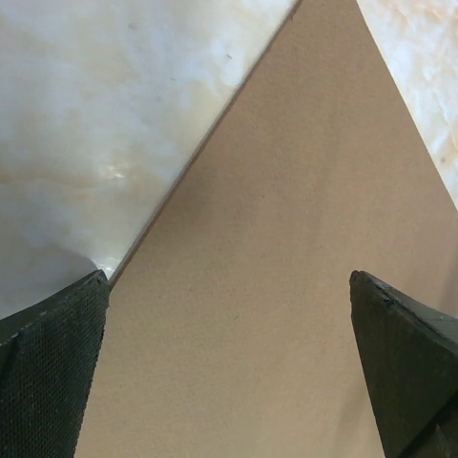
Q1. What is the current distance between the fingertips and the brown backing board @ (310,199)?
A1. Approximately 8.6 centimeters

